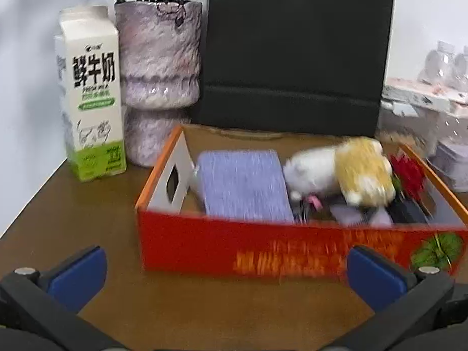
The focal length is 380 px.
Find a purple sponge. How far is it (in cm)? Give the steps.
Location: (241, 184)
Edges: (200, 187), (285, 186)
Apparent size = sqrt((285 - 200)^2 + (187 - 186)^2) = 85 px
Physical size: about 9.9 cm
Depth = focal length * physical size / apparent size = 380 * 9.9 / 85 = 44.3 cm
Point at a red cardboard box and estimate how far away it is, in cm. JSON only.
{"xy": [179, 238], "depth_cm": 32.7}
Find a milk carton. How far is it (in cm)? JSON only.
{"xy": [87, 49], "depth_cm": 44.7}
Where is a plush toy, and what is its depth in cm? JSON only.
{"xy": [362, 168], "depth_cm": 37.0}
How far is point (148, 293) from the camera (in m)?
0.322
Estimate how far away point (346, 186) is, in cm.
37.1
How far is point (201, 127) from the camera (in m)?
0.532
